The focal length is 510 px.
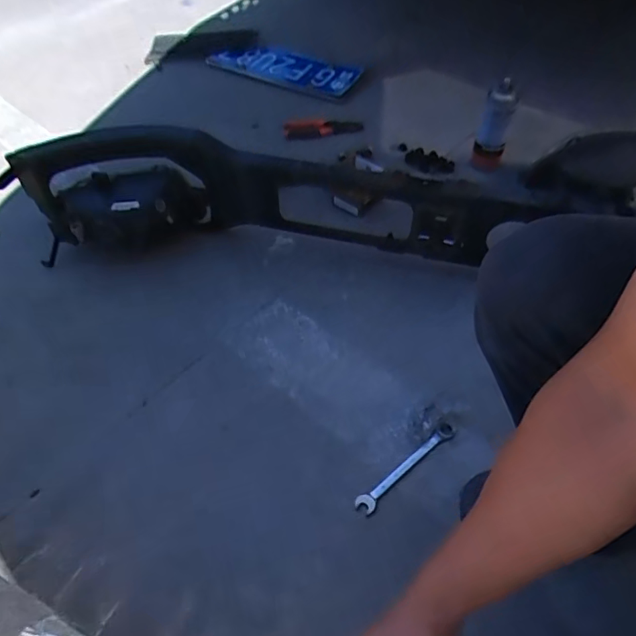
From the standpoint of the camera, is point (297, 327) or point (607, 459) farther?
point (297, 327)

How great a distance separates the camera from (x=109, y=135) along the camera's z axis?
2.792 feet

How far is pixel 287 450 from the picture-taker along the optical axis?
741 millimetres

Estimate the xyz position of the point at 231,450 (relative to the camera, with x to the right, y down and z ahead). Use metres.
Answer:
(-0.127, 0.195, 0.743)

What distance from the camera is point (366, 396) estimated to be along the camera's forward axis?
787 mm

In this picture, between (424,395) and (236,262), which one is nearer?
(424,395)

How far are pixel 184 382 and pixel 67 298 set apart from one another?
0.294 metres

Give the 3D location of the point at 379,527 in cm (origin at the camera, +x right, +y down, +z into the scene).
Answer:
(8.0, 27.4, 66.2)

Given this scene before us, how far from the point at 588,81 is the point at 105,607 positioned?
4.728ft

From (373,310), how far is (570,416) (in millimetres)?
563

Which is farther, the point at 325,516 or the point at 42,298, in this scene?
the point at 42,298

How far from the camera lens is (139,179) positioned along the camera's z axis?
0.928 metres

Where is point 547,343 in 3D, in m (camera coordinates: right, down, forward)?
(0.172, 0.019, 0.379)

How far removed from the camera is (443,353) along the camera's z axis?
2.677ft

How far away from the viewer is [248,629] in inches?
23.85

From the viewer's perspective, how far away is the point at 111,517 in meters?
0.682

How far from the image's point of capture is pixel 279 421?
0.768 m

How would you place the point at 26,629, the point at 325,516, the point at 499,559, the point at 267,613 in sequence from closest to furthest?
the point at 499,559, the point at 26,629, the point at 267,613, the point at 325,516

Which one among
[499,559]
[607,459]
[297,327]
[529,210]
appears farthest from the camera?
[297,327]

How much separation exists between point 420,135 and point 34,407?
1.220m

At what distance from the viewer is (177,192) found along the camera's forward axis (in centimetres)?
94.2

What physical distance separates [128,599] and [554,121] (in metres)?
1.317

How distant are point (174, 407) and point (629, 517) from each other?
2.031 feet
